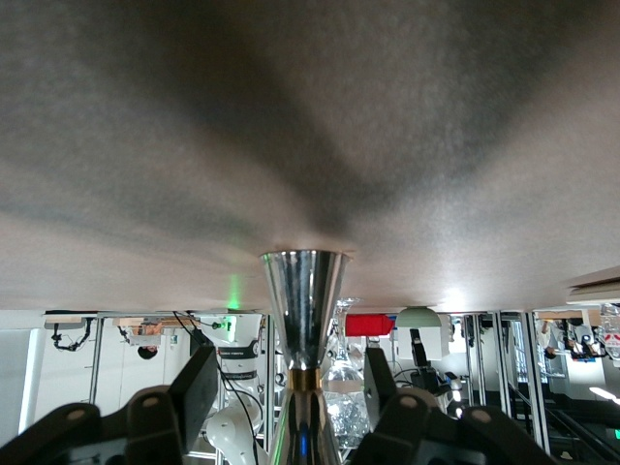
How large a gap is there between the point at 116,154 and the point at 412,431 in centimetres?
9.4

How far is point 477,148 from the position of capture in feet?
0.211

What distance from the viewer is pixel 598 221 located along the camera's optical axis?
11.3 cm

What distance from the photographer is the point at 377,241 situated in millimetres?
143

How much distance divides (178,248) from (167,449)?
8.3 cm

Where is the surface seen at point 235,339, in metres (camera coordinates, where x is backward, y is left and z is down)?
(-1.154, 0.237, 0.317)

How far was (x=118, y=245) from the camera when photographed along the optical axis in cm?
14.5

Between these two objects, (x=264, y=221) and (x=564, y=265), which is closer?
(x=264, y=221)

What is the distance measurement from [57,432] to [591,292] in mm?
394

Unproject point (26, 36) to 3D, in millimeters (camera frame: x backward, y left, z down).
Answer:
(-39, 30, -21)

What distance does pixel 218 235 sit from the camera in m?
0.130

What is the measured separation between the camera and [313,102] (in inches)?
2.02

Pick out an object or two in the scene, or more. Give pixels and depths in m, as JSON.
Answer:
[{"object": "jigger", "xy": [303, 320], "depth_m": 0.156}]

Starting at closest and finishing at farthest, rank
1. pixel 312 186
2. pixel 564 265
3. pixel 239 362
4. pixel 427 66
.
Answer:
pixel 427 66
pixel 312 186
pixel 564 265
pixel 239 362

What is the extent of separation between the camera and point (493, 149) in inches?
2.55

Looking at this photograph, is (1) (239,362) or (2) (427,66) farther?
(1) (239,362)

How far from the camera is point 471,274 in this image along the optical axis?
25.0 centimetres

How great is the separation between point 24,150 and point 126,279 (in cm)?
22.9
